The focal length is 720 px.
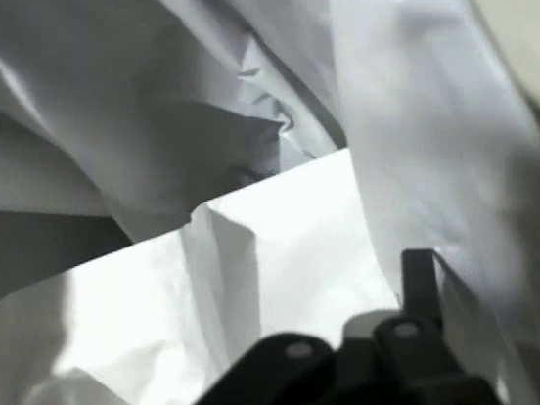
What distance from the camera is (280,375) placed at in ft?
0.37

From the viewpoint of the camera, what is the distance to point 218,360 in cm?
34.3

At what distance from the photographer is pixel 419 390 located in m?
0.10

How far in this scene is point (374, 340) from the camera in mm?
123
